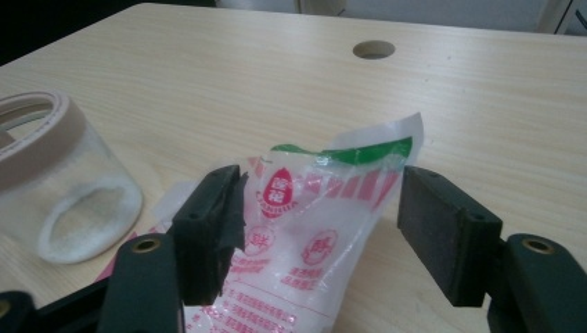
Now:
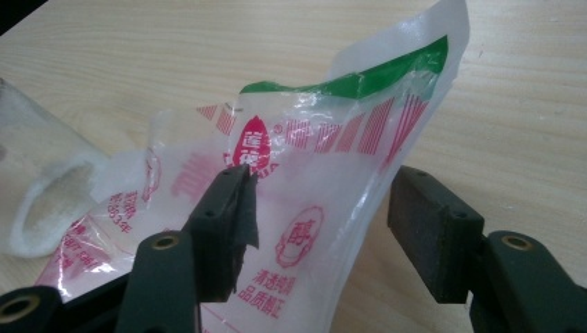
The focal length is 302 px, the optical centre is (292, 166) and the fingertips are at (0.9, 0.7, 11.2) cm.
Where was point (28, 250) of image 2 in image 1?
[54, 257]
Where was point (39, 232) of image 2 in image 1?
[68, 242]
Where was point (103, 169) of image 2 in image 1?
[134, 194]
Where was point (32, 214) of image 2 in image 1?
[59, 227]
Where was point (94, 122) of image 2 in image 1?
[120, 153]
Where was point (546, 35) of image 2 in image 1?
[472, 135]
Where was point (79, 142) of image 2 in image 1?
[113, 167]
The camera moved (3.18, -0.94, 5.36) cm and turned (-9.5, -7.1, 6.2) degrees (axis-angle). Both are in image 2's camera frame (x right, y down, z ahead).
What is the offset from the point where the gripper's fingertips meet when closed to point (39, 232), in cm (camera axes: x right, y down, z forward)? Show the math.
In image 1: (68, 242)
Lens distortion: small
With the camera's turn undone = (68, 242) rotated by (9.5, 7.1, -6.2) degrees = (133, 206)
Parallax in x = 133 - 39 = 94 px
Pixels from centre = 133 - 292 = -159 px
Depth = (focal length * move right - pixels from centre * move ahead) / parallax = (302 * 3.18 - (-159) * 5.36) / 94 = (960.36 - (-852.24)) / 94 = 1812.6 / 94 = 19.3 cm
Right of the camera ~ -16.4 cm
Down from the camera ~ 4.3 cm
Offset = (right, down, depth) - fingertips = (-16.4, 4.3, 19.3) - (0.9, 0.7, 11.2) = (-17.3, 3.6, 8.1) cm
If I closed now, would that point be between the fingertips? no
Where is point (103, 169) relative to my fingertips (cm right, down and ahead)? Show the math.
In image 1: (134, 194)
Lens distortion: small
With the camera's turn undone = (134, 194) rotated by (9.5, 7.1, -6.2) degrees = (181, 158)
Parallax in x = 181 - 103 = 78 px
Pixels from centre = 181 - 292 = -111 px
Depth = (focal length * move right - pixels from centre * move ahead) / parallax = (302 * 3.18 - (-111) * 5.36) / 78 = (960.36 - (-594.96)) / 78 = 1555.32 / 78 = 19.9 cm
Right of the camera ~ -12.6 cm
Down from the camera ~ 0.2 cm
Offset = (right, down, depth) - fingertips = (-12.6, 0.2, 19.9) - (0.9, 0.7, 11.2) = (-13.5, -0.5, 8.7) cm
If I closed now, would that point be between the fingertips? no
